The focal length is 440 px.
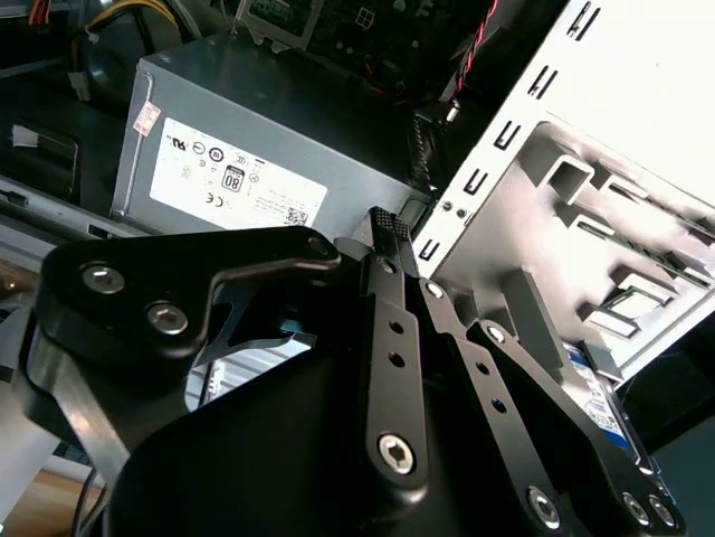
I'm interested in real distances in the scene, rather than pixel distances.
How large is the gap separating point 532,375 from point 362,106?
0.699 ft

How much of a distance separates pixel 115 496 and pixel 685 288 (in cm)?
48.0

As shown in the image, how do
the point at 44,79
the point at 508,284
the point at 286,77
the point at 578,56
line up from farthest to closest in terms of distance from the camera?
the point at 508,284
the point at 44,79
the point at 286,77
the point at 578,56

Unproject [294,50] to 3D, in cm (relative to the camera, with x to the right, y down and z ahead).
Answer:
(-4.0, -13.9, 28.4)

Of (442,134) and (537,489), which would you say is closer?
(537,489)

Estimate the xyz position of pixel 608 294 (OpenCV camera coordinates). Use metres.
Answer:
(0.236, 0.027, 0.410)

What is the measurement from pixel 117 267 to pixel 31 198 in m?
0.175

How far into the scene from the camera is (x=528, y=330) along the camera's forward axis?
13.70 inches

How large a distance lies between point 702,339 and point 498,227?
1491 millimetres

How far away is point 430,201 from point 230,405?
0.509 feet

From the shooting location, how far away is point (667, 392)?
1.595 meters

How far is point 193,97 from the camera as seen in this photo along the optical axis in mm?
187

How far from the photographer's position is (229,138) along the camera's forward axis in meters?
0.196

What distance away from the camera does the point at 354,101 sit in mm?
275

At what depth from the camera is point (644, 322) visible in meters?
0.425

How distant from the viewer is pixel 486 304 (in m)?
0.425

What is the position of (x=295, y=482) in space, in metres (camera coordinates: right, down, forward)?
(-0.009, 0.030, 0.062)

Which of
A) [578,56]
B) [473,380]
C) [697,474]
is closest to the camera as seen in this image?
[473,380]

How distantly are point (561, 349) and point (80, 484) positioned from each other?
0.691m

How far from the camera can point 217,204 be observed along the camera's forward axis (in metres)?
0.214

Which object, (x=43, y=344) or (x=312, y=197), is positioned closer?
(x=43, y=344)

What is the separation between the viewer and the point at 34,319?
0.073 metres
